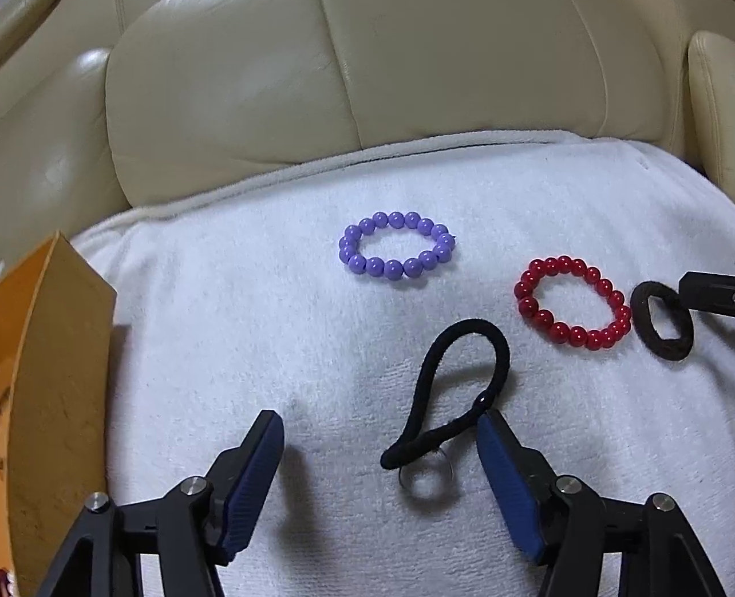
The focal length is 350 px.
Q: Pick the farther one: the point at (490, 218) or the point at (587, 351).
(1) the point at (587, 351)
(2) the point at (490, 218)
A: (2)
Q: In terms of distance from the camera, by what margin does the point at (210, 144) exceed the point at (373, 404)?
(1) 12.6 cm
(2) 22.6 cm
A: (1)
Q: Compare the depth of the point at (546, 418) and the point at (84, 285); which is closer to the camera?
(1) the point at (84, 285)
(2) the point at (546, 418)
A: (2)
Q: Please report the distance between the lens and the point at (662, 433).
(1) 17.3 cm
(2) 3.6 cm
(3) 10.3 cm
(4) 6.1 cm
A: (3)
